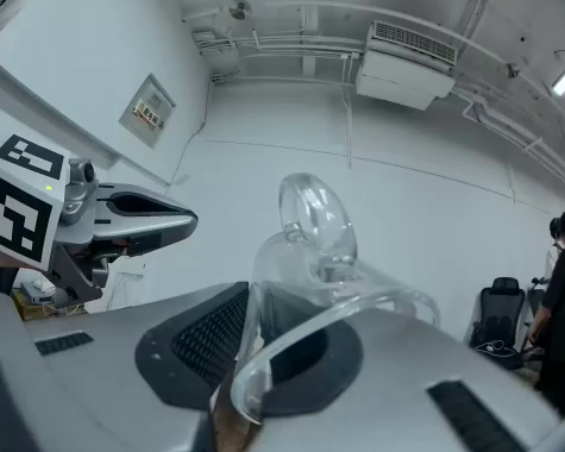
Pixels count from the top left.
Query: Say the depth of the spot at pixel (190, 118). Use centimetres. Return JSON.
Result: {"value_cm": 167.6}
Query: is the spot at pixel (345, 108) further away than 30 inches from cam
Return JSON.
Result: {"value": true}
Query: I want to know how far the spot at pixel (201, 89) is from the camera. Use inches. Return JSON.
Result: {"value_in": 65.7}
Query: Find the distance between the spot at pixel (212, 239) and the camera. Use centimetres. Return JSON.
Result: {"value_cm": 163.3}
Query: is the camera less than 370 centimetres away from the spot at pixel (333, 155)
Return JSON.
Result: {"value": true}
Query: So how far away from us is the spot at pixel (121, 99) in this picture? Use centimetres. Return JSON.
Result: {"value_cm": 82.2}
